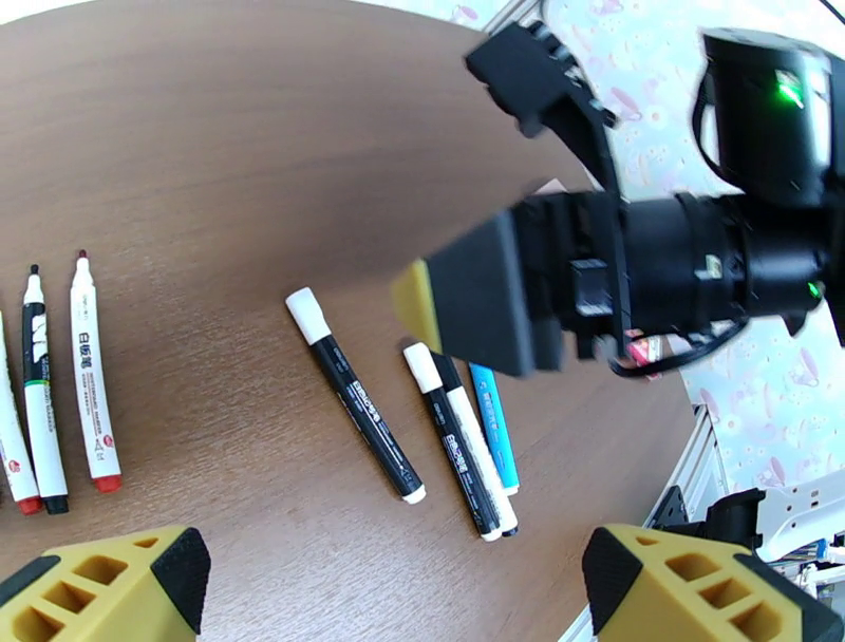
**Question:** To keep a tool well away from the black-and-white pen at column 447, row 433, on which side of the white pen at column 100, row 451 should it wait, left or right in the image?
**Answer:** left

**Question:** Would an arrow drawn from the gripper pointing toward the white cap at column 303, row 306 aim to the right or left?
**Answer:** left

**Question:** If the white cap at column 303, row 306 rolls and bumps the light blue pen at column 491, row 411, does the light blue pen at column 491, row 411 get pushed left or right as the camera sees it?
**Answer:** right

**Question:** Which side of the white pen at column 100, row 451 is the midpoint between the white pen at column 100, row 451 and the black-and-white pen at column 447, row 433, left or right?
**Answer:** right

